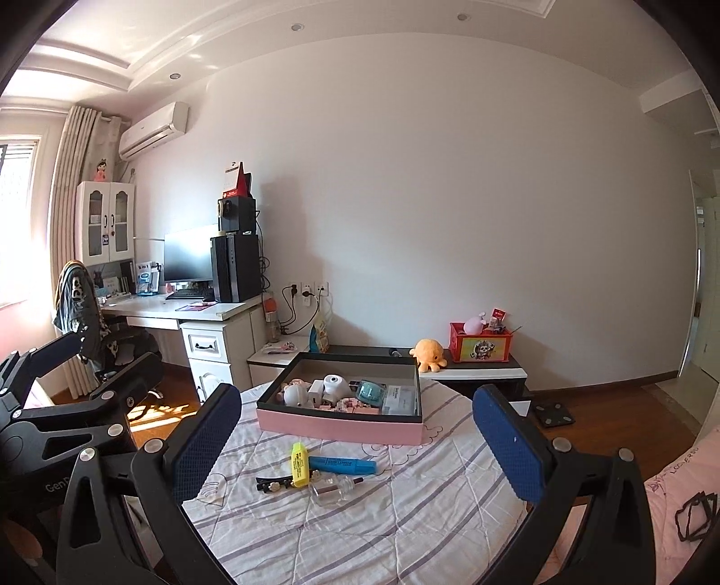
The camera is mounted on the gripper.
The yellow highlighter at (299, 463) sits 0.34 m from the camera.
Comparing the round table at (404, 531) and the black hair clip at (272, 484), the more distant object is the black hair clip.
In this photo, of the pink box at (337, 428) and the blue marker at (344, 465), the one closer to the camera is the blue marker.
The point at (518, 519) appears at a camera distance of 0.23 m.
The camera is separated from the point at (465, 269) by 1.52 m.
